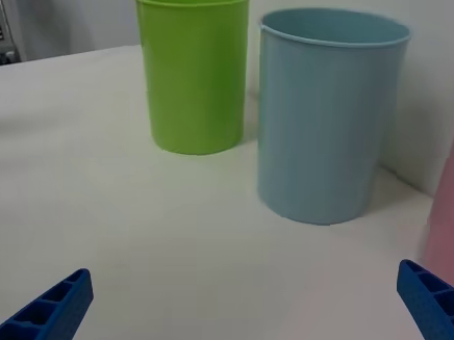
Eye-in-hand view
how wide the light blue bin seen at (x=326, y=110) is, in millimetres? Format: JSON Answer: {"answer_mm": 145}
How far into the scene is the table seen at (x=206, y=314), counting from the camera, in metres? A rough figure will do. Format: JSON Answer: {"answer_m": 0.38}
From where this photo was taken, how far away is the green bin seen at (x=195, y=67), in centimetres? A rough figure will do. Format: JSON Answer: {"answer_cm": 55}
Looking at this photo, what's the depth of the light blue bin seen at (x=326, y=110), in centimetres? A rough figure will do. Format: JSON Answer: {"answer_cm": 41}
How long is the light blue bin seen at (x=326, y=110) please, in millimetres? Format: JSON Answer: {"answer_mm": 266}
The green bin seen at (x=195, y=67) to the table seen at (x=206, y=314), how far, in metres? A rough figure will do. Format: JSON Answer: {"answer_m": 0.32}
